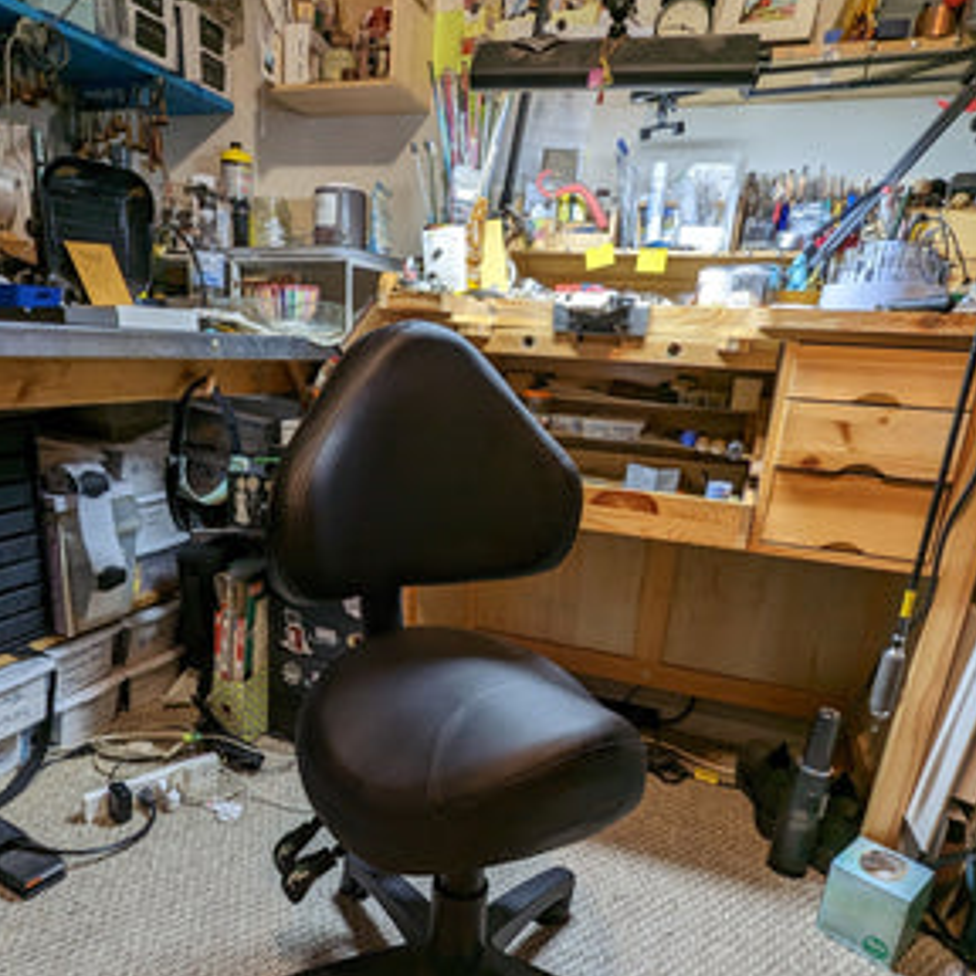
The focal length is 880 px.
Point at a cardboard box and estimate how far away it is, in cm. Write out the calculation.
Position in the image: (876, 899)
Edges: (876, 842), (876, 964)
Span in the image = 964 - 842 = 122 px
True span ~ 13.0 cm
Distance from the camera = focal length * true span / span in the image = 880 * 13.0 / 122 = 93.8 cm
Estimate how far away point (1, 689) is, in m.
1.101
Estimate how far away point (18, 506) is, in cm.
116.6
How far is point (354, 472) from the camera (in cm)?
75.3
